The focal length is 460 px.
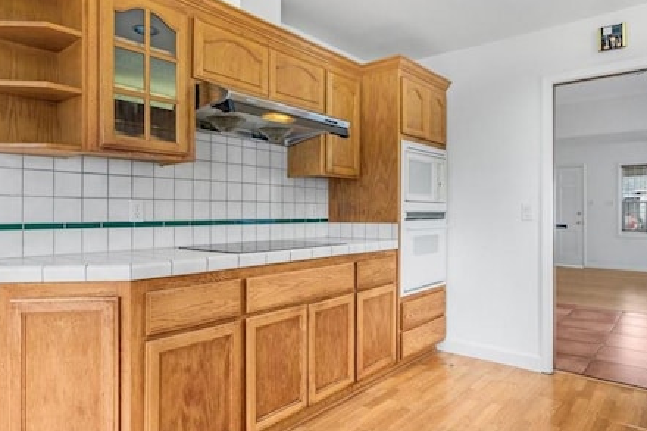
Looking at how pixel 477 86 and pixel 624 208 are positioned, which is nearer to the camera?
pixel 477 86

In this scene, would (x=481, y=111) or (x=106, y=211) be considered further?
(x=481, y=111)

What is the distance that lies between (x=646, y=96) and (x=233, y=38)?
642 centimetres

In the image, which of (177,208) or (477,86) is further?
(477,86)

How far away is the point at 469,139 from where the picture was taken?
3.53 m

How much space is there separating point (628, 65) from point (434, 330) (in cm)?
222

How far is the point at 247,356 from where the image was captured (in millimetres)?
2080

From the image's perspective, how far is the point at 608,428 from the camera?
231 cm

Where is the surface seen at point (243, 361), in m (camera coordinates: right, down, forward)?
(-0.36, 0.66, 2.07)

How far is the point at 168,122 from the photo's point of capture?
2.12 meters

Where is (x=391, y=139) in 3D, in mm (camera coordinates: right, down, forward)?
(475, -525, 3127)

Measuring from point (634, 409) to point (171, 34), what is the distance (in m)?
3.17

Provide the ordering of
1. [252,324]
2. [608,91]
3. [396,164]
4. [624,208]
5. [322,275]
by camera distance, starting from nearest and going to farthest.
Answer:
1. [252,324]
2. [322,275]
3. [396,164]
4. [608,91]
5. [624,208]

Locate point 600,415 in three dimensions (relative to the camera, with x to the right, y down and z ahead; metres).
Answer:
(1.54, 1.11, 2.46)

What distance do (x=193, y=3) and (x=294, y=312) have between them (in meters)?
1.58

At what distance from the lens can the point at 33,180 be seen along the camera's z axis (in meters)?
2.04

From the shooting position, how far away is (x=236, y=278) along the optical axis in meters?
2.04

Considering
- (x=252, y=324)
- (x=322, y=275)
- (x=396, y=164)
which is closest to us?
(x=252, y=324)

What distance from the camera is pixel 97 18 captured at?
74.7 inches

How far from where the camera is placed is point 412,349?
3217mm

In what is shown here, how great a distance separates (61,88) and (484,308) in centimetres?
303

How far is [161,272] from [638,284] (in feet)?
22.8

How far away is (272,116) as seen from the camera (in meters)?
2.44
